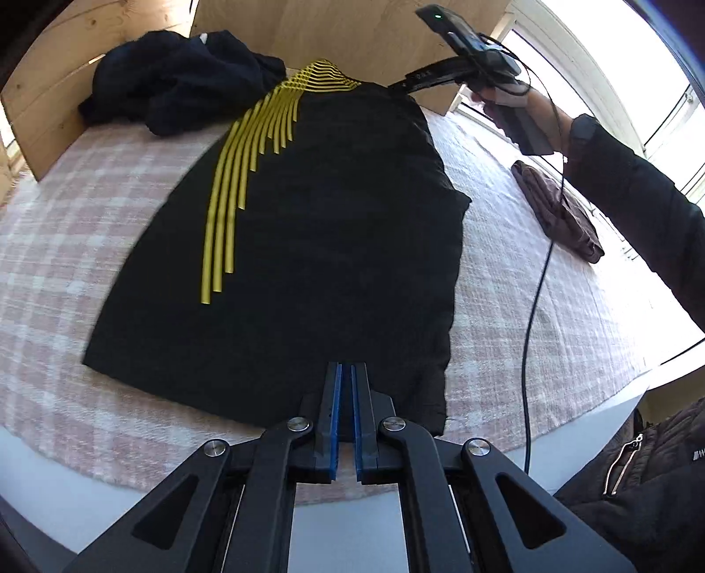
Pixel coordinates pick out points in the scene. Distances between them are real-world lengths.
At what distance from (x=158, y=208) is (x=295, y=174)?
4.51 inches

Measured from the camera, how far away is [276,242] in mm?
173

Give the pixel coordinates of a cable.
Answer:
[527, 336]

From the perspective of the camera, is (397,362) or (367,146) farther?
(367,146)

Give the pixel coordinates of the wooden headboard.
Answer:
(53, 88)

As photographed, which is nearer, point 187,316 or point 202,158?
point 187,316

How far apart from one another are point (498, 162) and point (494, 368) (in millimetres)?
442

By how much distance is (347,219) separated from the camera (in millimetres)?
196

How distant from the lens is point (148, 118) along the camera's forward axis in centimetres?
14.9

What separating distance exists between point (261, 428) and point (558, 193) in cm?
57.3

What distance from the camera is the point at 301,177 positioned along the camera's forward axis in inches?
8.11

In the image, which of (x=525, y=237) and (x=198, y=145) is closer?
(x=198, y=145)

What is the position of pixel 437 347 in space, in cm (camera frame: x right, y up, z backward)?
(5.7, -3.2, -16.7)

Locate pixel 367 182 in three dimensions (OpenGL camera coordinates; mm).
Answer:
(16, 101, -220)

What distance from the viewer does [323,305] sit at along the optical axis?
0.535 feet

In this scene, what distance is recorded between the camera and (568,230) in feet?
1.103

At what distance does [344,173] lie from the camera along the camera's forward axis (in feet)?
0.723

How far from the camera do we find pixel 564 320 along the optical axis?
0.270 meters

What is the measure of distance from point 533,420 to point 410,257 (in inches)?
7.28
